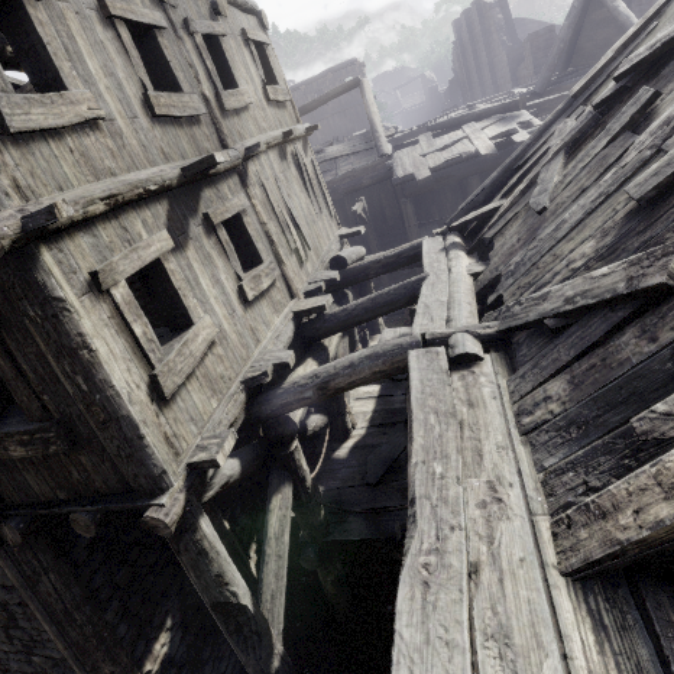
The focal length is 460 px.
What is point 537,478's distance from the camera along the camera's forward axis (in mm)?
3406

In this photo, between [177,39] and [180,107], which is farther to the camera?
[177,39]

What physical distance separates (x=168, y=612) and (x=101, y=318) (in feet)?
16.6

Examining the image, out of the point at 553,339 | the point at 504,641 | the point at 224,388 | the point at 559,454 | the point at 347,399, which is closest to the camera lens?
the point at 504,641

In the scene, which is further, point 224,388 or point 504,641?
point 224,388

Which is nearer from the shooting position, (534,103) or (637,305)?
(637,305)

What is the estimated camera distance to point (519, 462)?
3573 mm

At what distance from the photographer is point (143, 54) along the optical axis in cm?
622

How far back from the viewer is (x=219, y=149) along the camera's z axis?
23.3 feet

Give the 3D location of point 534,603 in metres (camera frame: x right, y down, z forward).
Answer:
(1.04, 1.42, 2.67)

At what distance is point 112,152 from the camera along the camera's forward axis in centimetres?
474

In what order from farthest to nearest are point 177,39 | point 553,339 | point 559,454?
point 177,39 > point 553,339 > point 559,454

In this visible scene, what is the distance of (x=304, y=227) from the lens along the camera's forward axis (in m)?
9.67

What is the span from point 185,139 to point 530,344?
203 inches

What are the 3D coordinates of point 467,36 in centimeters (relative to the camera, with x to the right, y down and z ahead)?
(1017, -2391, 3675)

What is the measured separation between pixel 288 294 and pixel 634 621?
6.56 metres

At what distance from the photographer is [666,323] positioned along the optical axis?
3.25 meters

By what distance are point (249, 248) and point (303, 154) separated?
14.2ft

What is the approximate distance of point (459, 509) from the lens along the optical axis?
3.24 metres

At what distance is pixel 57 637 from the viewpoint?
5384 mm

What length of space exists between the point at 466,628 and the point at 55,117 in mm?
5095

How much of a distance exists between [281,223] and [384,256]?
2316 millimetres

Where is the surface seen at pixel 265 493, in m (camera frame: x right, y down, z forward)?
(-1.61, 3.37, 10.09)
